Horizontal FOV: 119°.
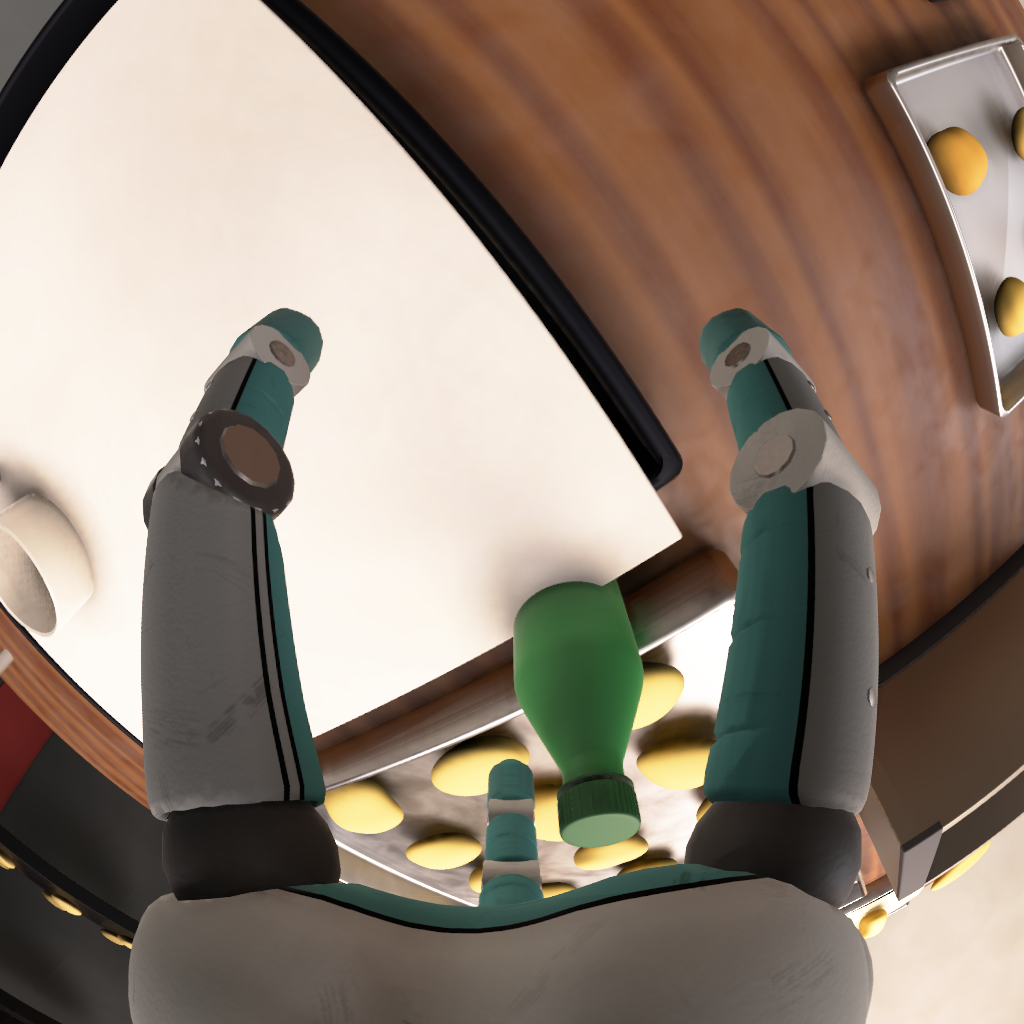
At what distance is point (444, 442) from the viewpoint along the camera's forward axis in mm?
225

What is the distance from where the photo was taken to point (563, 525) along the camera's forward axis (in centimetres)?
24.5

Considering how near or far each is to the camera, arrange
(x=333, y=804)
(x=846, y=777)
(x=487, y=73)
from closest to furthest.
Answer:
(x=846, y=777) → (x=487, y=73) → (x=333, y=804)

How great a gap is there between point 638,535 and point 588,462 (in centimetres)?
4.9

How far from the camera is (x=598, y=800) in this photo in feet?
0.520

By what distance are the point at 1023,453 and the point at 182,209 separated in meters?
0.646

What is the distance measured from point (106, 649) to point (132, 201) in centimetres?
33.2

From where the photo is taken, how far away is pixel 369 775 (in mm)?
341

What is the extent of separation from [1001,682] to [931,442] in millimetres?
234

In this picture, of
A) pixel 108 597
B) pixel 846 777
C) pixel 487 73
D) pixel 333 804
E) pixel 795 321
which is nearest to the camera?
pixel 846 777

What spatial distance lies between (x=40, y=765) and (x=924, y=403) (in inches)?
80.87

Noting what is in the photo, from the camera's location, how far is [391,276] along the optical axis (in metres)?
0.191

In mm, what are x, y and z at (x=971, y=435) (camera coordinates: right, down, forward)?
(370, -62, 271)

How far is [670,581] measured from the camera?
307 millimetres

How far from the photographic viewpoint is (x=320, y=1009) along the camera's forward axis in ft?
0.065

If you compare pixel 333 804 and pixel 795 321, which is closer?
pixel 795 321

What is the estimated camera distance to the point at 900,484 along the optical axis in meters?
0.291

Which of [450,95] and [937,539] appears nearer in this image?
[450,95]

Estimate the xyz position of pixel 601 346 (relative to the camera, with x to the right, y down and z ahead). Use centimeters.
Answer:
(4.0, -7.3, 20.8)

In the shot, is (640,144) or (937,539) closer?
(640,144)

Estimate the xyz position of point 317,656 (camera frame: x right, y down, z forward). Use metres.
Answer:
(-0.123, 0.092, 0.286)

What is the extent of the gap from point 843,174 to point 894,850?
53.5 cm

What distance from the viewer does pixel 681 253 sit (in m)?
0.231
